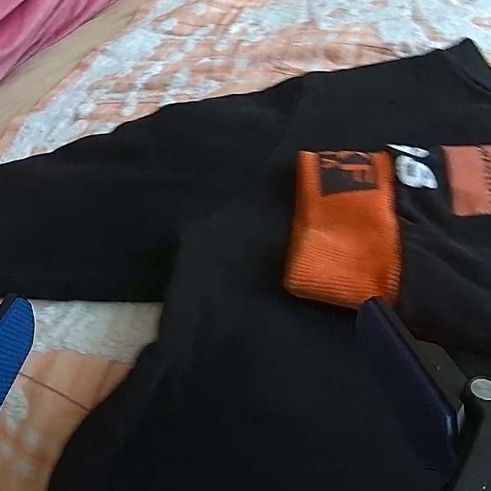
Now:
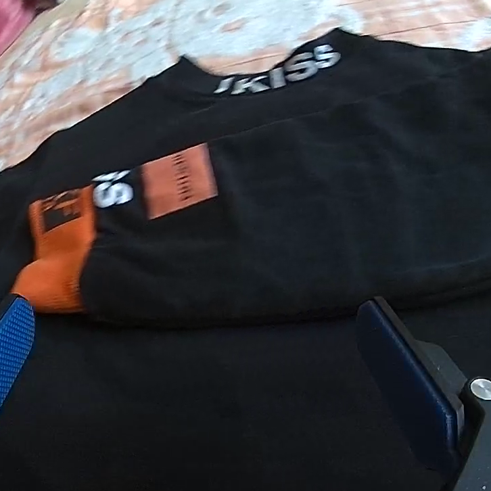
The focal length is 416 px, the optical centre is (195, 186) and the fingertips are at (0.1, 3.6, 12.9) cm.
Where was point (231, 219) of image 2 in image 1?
out of view
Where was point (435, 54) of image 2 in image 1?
out of view
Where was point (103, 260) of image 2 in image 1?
[421, 254]
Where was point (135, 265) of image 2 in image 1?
[456, 269]
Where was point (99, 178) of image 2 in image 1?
[397, 147]
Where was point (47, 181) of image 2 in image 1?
[306, 129]
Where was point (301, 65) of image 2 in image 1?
out of view
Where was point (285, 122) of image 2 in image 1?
out of view
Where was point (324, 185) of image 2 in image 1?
out of view
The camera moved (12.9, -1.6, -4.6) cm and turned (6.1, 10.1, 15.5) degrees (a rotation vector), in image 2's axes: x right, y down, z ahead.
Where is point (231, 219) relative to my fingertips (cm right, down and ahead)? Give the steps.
Match in image 1: out of view, so can't triangulate
Depth ≈ 22.6 cm
Right of the camera = (x − centre x) × depth ÷ focal length = (231 − 195) × 22.6 ÷ 416 = 2.0 cm
Down from the camera = (y − centre y) × depth ÷ focal length = (219 − 186) × 22.6 ÷ 416 = 1.8 cm
From the fingertips = (right, down, depth) − fingertips = (2.0, 1.8, 22.6) − (0.1, 3.6, 12.9) = (1.9, -1.8, 9.7) cm
Between the fingers? no
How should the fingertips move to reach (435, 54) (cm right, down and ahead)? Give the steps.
Match in image 1: out of view, so can't triangulate
Depth ≈ 25.3 cm
Right of the camera ≈ 17.3 cm
Down from the camera ≈ -9.5 cm
From the fingertips = (right, down, depth) − fingertips = (17.3, -9.5, 25.3) − (0.1, 3.6, 12.9) = (17.2, -13.1, 12.4) cm
Between the fingers? no
